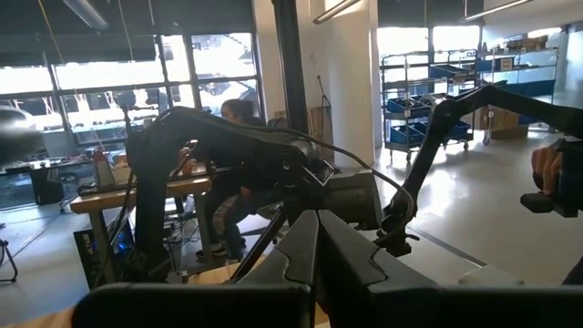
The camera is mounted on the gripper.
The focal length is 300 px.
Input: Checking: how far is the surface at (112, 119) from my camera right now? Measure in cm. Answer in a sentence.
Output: The surface at (112, 119) appears at a camera distance of 373.0cm.
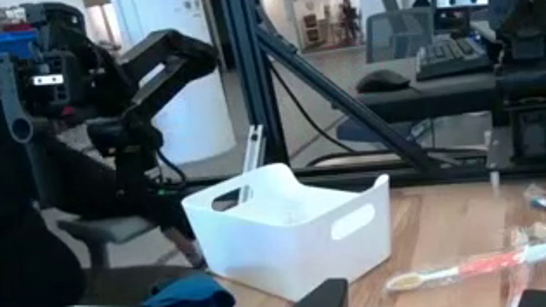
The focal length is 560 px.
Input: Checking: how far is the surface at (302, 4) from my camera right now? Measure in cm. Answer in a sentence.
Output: The surface at (302, 4) appears at a camera distance of 464.7cm.
